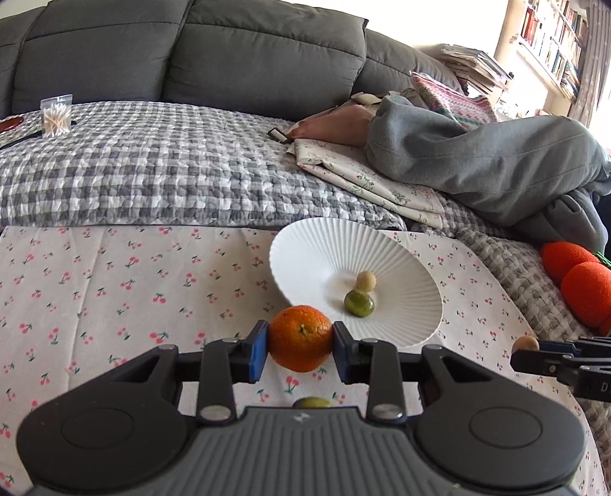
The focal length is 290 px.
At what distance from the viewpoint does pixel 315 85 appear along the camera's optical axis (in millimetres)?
788

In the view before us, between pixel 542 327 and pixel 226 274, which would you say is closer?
pixel 226 274

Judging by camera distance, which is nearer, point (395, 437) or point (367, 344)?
point (395, 437)

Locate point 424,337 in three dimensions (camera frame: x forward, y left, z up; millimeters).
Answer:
(272, -123, -92)

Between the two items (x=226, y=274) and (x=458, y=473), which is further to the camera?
(x=226, y=274)

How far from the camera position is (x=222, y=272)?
0.329 meters

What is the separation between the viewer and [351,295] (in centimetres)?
32.1

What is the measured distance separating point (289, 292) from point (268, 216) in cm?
16.0

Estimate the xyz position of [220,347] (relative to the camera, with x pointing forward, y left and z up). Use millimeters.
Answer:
(97, 30, -35)

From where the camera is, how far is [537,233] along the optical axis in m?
0.553

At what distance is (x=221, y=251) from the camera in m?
0.357

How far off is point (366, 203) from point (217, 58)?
0.631 metres

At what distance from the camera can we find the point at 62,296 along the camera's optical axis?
230 mm

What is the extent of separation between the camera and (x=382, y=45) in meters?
0.869

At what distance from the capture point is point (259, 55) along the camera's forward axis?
2.358 ft

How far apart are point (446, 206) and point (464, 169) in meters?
0.096

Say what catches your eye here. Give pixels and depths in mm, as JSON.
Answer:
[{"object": "orange mandarin", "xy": [300, 337], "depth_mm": 136}, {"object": "grey sofa", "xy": [187, 55], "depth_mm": 676}, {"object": "green fruit", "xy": [359, 303], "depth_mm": 315}, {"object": "small beige fruit", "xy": [366, 280], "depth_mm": 355}, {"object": "grey garment", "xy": [480, 164], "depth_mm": 533}, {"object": "checked blanket", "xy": [148, 164], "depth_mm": 369}]

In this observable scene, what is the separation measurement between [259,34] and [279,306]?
2.722ft
